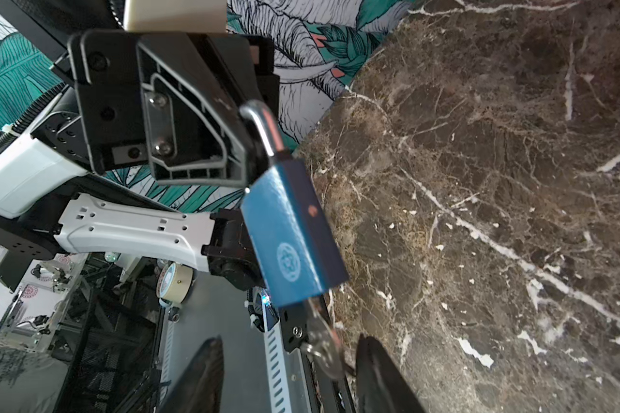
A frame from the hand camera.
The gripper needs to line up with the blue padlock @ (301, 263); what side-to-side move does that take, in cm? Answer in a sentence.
Measured left/right from the fingertips, the blue padlock sits 0.5 cm right.
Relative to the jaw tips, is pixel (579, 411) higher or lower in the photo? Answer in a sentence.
Pixel (579, 411) is lower in the photo.
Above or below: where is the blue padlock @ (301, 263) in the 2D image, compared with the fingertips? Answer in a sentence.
In the 2D image, the blue padlock @ (301, 263) is above the fingertips.
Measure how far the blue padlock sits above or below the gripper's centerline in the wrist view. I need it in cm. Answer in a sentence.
Aligning the fingers with the blue padlock, as seen in the wrist camera, takes a vertical move of 2.7 cm up.
